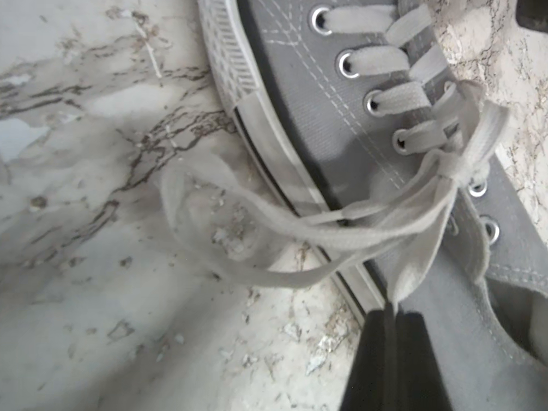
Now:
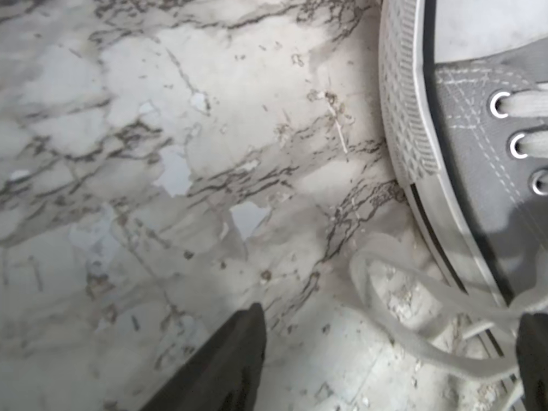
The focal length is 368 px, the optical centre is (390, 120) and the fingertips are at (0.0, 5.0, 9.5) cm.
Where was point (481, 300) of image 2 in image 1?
[311, 217]
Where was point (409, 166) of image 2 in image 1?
[228, 88]
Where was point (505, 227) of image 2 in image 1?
[338, 148]
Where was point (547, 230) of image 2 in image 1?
[387, 153]
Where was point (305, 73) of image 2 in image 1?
out of view
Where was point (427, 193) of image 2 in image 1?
[249, 116]
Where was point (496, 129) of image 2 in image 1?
[321, 47]
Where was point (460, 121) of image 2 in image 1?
[278, 36]
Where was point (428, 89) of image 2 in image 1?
[239, 2]
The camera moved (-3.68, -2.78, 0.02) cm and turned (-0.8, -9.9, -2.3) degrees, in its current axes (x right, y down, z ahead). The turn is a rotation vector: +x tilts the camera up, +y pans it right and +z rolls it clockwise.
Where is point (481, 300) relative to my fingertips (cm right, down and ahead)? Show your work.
In image 1: (311, 217)
Lens distortion: small
With the camera's turn undone = (311, 217) rotated by (0.8, 9.9, 2.3) degrees = (372, 208)
Shift in x = 372 − 481 = -109 px
Pixels from centre = 372 − 390 = -18 px
Depth = (focal length × move right − pixels from centre × move ahead) ÷ shift = (368 × (-3.68) − (-18) × 0.02) ÷ (-109) = (-1354.24 − (-0.36)) ÷ (-109) = -1353.88 ÷ (-109) = 12.4 cm
Right of the camera ≈ 3.1 cm
Down from the camera ≈ 5.7 cm
From the fingertips = (right, down, depth) − fingertips = (3.1, 5.7, 12.4) − (0.0, 5.0, 9.5) = (3.1, 0.7, 2.9) cm
Between the fingers? no
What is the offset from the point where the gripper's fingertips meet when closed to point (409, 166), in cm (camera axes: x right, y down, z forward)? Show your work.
In image 1: (228, 88)
Lens distortion: small
With the camera's turn undone = (228, 88) rotated by (0.8, 9.9, 2.3) degrees = (300, 80)
Shift in x = 300 − 409 = -109 px
Pixels from centre = 300 − 390 = -90 px
Depth = (focal length × move right − pixels from centre × move ahead) ÷ shift = (368 × (-3.68) − (-90) × 0.02) ÷ (-109) = (-1354.24 − (-1.8)) ÷ (-109) = -1352.44 ÷ (-109) = 12.4 cm
Right of the camera ≈ 0.7 cm
Down from the camera ≈ 1.4 cm
From the fingertips = (right, down, depth) − fingertips = (0.7, 1.4, 12.4) − (0.0, 5.0, 9.5) = (0.7, -3.6, 2.9) cm
Between the fingers? no
